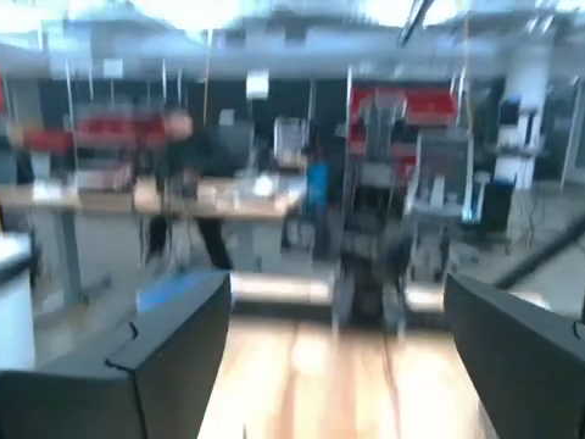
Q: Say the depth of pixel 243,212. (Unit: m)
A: The camera sees pixel 243,212 at a depth of 1.78 meters.
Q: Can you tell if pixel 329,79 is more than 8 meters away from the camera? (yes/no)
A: no
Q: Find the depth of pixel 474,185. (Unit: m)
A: From the lens, pixel 474,185 is about 3.30 meters away.
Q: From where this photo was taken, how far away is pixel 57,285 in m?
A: From the lens, pixel 57,285 is about 2.67 meters away.
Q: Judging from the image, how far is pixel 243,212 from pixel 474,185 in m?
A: The vector from pixel 243,212 to pixel 474,185 has a length of 2.35 meters.
